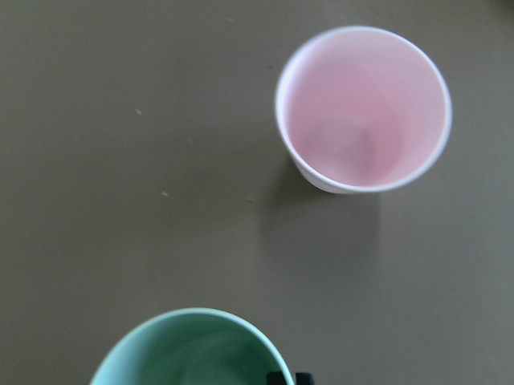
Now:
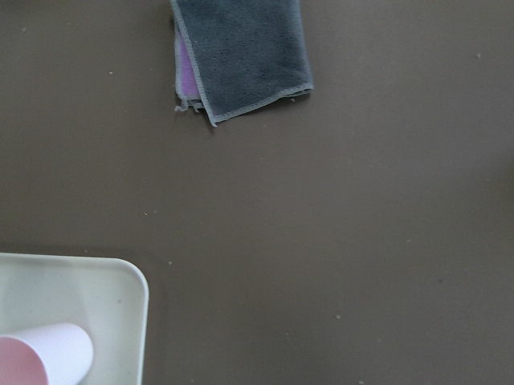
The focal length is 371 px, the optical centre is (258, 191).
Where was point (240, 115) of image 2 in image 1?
out of view
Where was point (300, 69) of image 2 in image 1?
out of view
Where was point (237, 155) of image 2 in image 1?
out of view
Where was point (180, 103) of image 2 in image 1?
out of view
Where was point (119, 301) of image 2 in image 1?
out of view
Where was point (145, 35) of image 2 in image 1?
out of view
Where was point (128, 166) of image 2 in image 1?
out of view
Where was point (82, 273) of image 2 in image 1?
out of view
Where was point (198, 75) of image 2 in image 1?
out of view
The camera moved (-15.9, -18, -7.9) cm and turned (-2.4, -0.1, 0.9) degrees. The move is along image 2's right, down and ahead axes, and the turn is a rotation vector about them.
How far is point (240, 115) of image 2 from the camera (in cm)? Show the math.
Same point in image 1: out of view, so can't triangulate
Depth ≈ 36.4 cm
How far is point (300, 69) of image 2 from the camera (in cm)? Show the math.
Same point in image 1: out of view, so can't triangulate
Depth ≈ 35.1 cm
